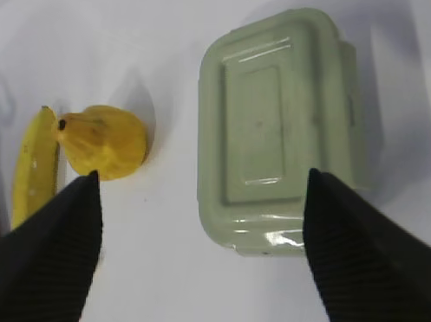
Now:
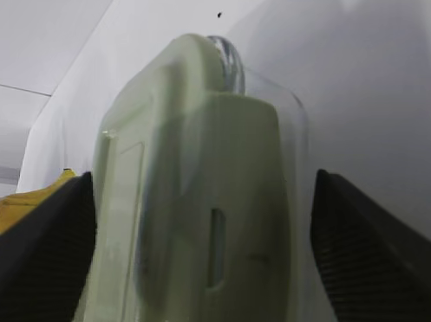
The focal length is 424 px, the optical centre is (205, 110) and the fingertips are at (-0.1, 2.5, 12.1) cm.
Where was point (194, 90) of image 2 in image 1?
[327, 38]
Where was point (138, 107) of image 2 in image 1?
[263, 46]
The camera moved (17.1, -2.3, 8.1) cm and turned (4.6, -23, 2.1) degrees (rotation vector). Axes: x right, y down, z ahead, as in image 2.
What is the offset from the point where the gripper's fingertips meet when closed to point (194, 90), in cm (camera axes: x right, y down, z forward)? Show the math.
Match in image 1: (327, 38)
Lens distortion: small
Without the rotation = (327, 38) rotated by (-4.6, 23, -2.1) degrees = (543, 51)
Disparity in x = 543 - 194 = 349 px
Pixels from centre = 543 - 205 = 338 px
Depth = (focal length × move right - pixels from centre × move ahead) / disparity = (424 × 17.1 - 338 × 8.1) / 349 = (7250.4 - 2737.8) / 349 = 4512.6 / 349 = 12.9 cm
Right of the camera = (x - centre x) × depth / focal length = (194 - 205) × 12.9 / 424 = -0.3 cm
Down from the camera = (y - centre y) × depth / focal length = (90 - 110) × 12.9 / 424 = -0.6 cm
Offset = (right, down, depth) - fingertips = (-0.3, -0.6, 12.9) - (-0.1, 2.5, 12.1) = (-0.2, -3.1, 0.8) cm
Between the fingers? no
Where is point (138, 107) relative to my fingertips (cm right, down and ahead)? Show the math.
Match in image 1: (263, 46)
Lens distortion: small
Without the rotation = (263, 46) rotated by (-4.6, 23, -2.1) degrees = (454, 68)
Disparity in x = 454 - 138 = 316 px
Pixels from centre = 454 - 205 = 249 px
Depth = (focal length × move right - pixels from centre × move ahead) / disparity = (424 × 17.1 - 249 × 8.1) / 316 = (7250.4 - 2016.9) / 316 = 5233.5 / 316 = 16.6 cm
Right of the camera = (x - centre x) × depth / focal length = (138 - 205) × 16.6 / 424 = -2.6 cm
Down from the camera = (y - centre y) × depth / focal length = (107 - 110) × 16.6 / 424 = -0.1 cm
Offset = (right, down, depth) - fingertips = (-2.6, -0.1, 16.6) - (-0.1, 2.5, 12.1) = (-2.5, -2.6, 4.5) cm
Between the fingers? no
